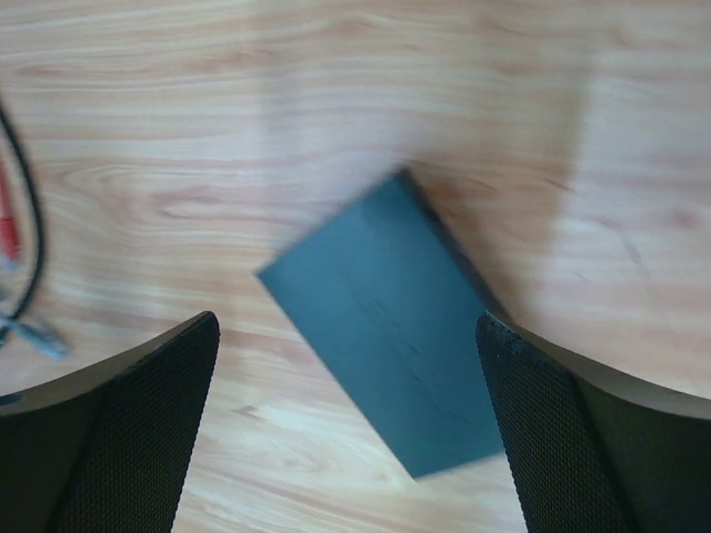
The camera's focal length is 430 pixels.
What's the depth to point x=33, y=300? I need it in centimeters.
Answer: 36.2
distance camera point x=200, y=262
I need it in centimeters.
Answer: 28.6
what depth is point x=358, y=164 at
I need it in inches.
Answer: 8.9
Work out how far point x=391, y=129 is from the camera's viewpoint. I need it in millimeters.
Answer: 213
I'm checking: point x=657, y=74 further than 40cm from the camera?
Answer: no
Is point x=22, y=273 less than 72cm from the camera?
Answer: yes
